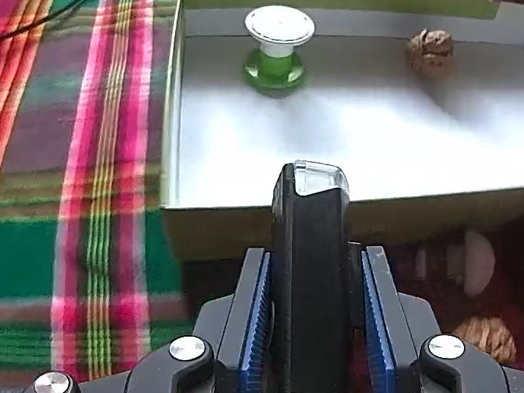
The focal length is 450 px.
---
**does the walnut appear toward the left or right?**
Right.

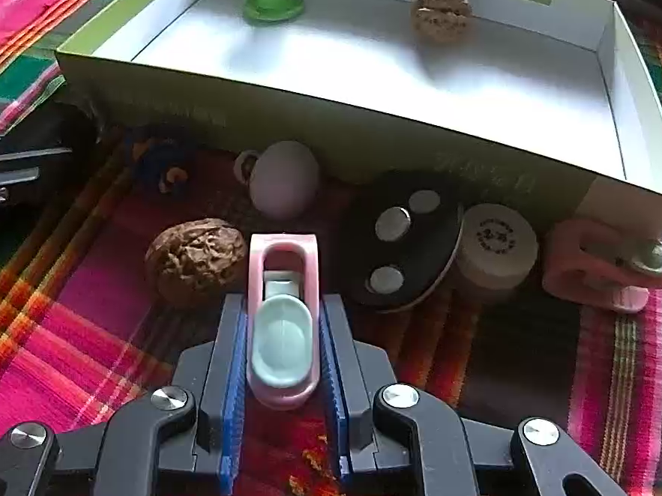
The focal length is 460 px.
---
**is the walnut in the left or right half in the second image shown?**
Left.

